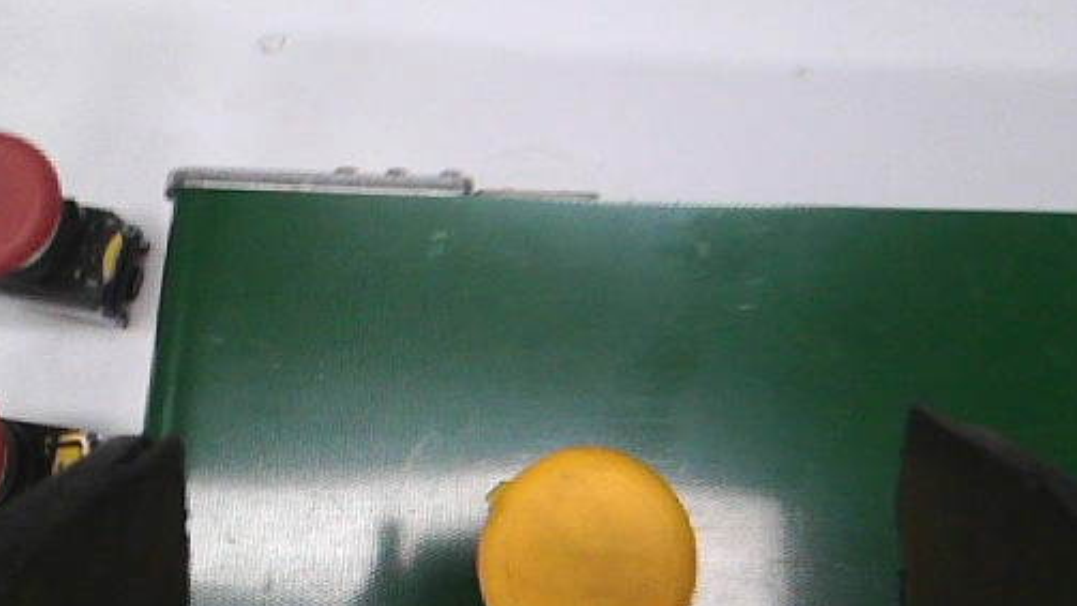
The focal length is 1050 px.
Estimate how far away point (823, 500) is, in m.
0.25
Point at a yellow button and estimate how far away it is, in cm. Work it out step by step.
Position in the image: (589, 540)
Edges: (478, 561), (694, 561)
Span in pixels = 694 - 478 = 216 px
Real span ≈ 3.2 cm
Depth = focal length × real span / span in pixels = 1050 × 3.2 / 216 = 15.6 cm
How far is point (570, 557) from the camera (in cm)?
15.6
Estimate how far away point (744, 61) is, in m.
0.36
